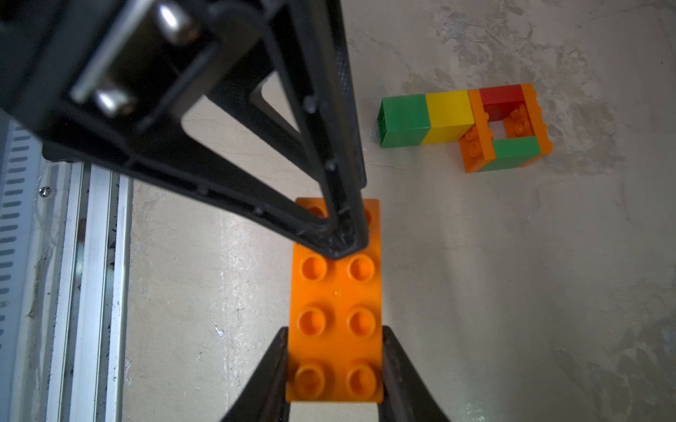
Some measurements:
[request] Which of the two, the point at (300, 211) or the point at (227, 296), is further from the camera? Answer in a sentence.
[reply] That would be the point at (227, 296).
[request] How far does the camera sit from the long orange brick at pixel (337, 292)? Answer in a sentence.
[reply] That's 87 millimetres.
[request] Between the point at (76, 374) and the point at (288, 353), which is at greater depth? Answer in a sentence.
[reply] It's the point at (76, 374).
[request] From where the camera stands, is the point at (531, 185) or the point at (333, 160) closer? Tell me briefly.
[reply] Looks like the point at (333, 160).
